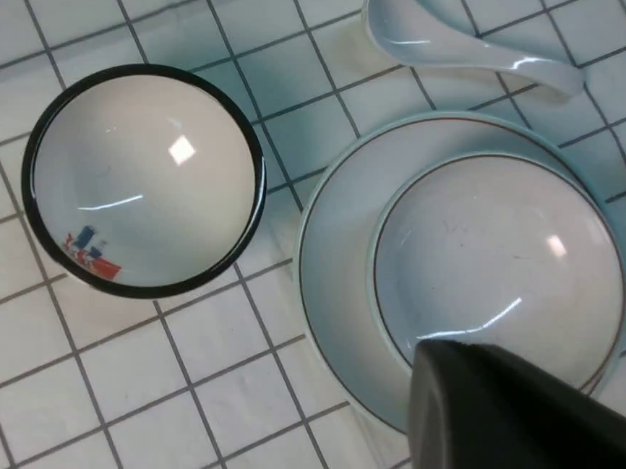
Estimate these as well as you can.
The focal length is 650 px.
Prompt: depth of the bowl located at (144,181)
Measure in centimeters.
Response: 33.1 cm

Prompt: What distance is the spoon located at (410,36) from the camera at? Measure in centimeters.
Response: 37.8 cm

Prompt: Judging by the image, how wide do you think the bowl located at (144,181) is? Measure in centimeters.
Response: 11.0 cm

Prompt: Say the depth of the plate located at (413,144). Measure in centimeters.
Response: 35.4 cm

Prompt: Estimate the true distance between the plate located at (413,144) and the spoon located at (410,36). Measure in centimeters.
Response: 6.9 cm

